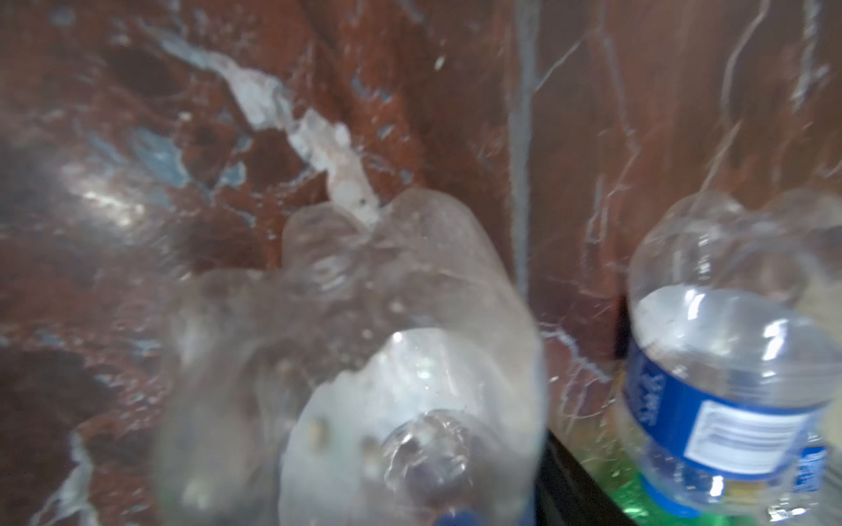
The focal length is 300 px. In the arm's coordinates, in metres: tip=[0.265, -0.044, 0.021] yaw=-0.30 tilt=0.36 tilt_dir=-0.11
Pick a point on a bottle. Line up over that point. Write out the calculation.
Bottle: at (735, 366)
Where the gripper would land: (401, 394)
Gap right in the image ≈ 0.095 m
Gap up in the image ≈ 0.020 m
Image right, in the arm's axes = (cos(yaw), sin(yaw)) = (cos(-0.30), sin(-0.30)) = (0.955, -0.296)
Image up, in the arm's axes = (-sin(yaw), cos(yaw)) = (0.296, 0.955)
Move = gap right × image right + gap up × image up = 0.095 × (0.955, -0.296) + 0.020 × (0.296, 0.955) = (0.097, -0.009) m
New position = tip + move = (0.265, -0.044) + (0.097, -0.009) = (0.362, -0.053) m
Length of the move = √(0.097² + (-0.009)²) = 0.097 m
Lined up before the move (within 0.02 m)? 0.097 ≥ 0.02, so no
